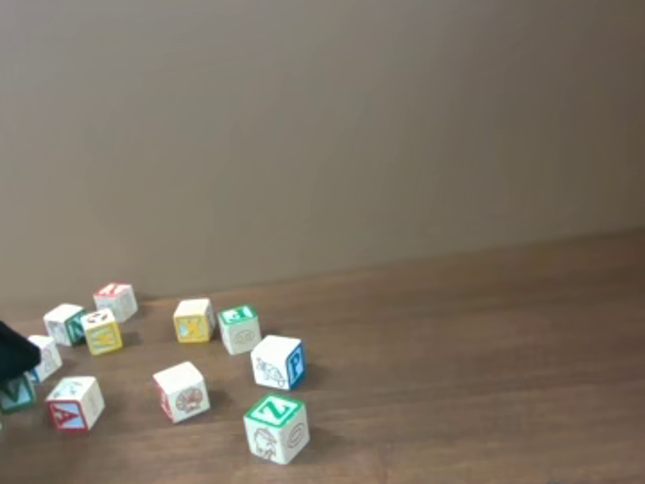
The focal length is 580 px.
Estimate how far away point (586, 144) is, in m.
0.58
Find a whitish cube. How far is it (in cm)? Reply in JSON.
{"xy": [280, 352], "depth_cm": 44.2}
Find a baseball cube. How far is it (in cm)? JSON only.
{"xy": [276, 422], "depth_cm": 36.8}
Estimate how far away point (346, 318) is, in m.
0.54
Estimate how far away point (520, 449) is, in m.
0.35
